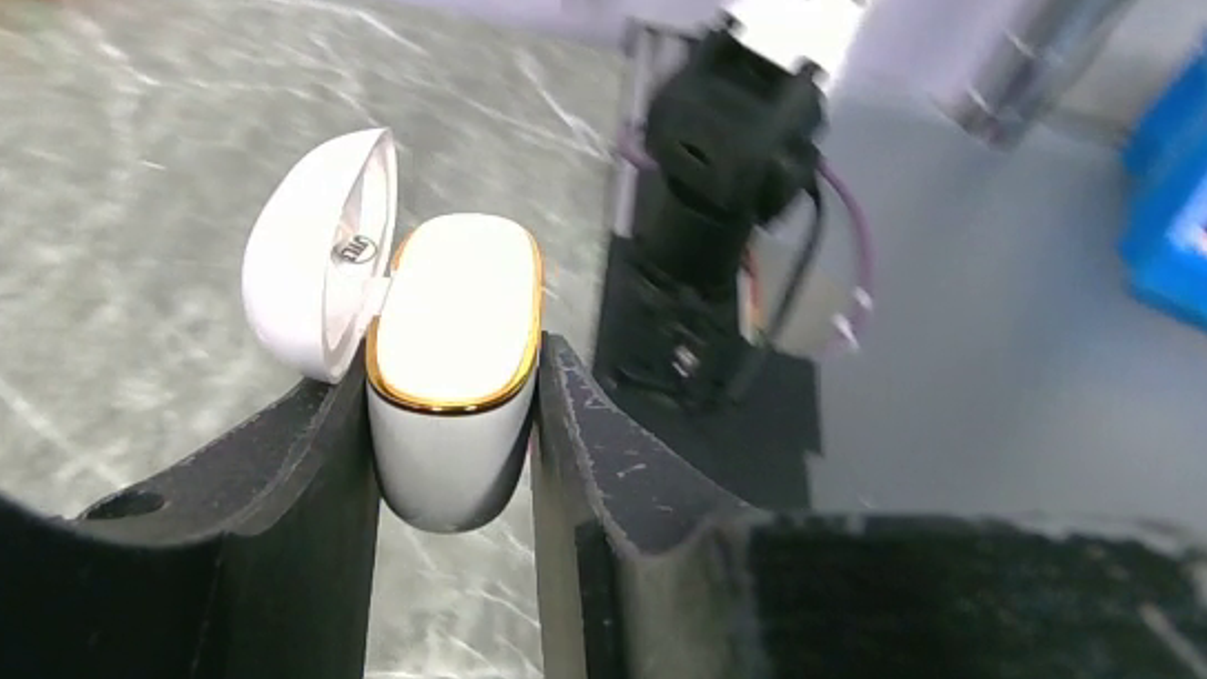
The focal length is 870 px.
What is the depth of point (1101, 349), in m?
0.54
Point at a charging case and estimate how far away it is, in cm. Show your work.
Position in the image: (444, 329)
Edges: (297, 162), (525, 454)
Span in pixels = √((525 − 297)² + (454 − 162)²) = 370 px
Actual span ≈ 5.1 cm
Depth = focal length × actual span ÷ span in pixels = 870 × 5.1 ÷ 370 = 12.0 cm
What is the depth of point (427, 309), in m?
0.12
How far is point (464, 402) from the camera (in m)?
0.11
